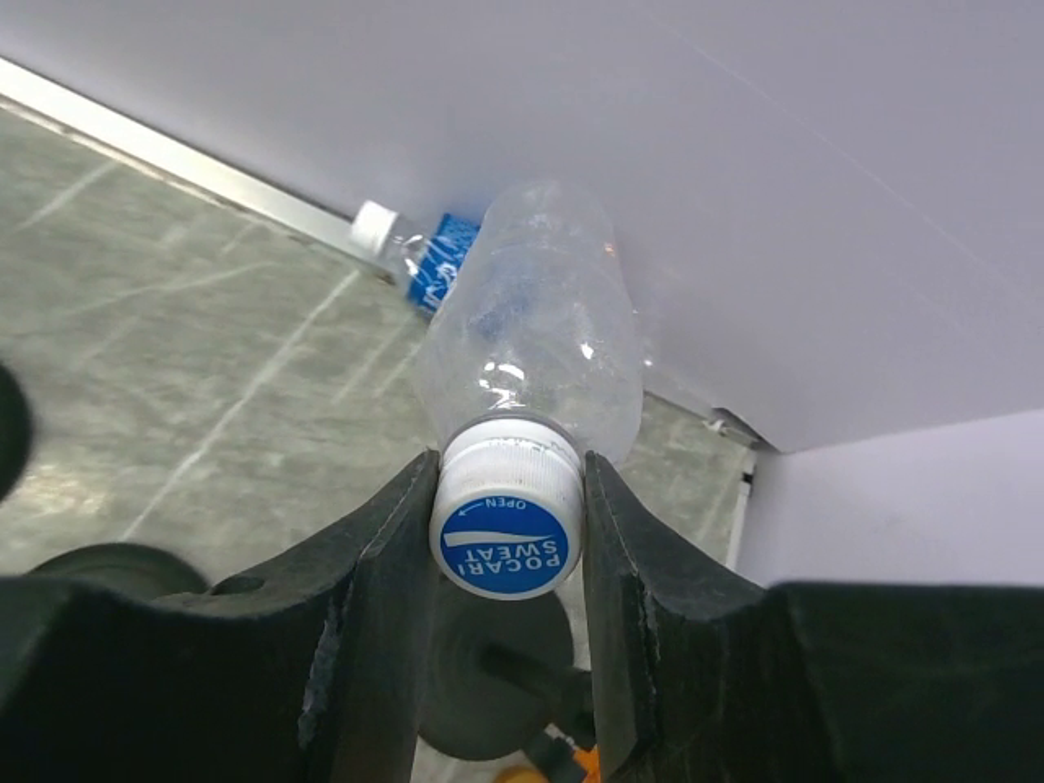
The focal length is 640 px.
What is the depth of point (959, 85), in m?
0.220
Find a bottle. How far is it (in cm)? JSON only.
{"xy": [527, 367], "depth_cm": 16.5}
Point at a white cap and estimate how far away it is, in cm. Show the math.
Location: (506, 534)
Opposite edges: (495, 597), (525, 420)
Size in the image = √((525 − 495)² + (597 − 420)²) = 180 px
Real size ≈ 3.7 cm
Distance from the camera = focal length × real size / size in the image = 640 × 3.7 / 180 = 13.2 cm
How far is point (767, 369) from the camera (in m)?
0.435
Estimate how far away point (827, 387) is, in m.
0.423
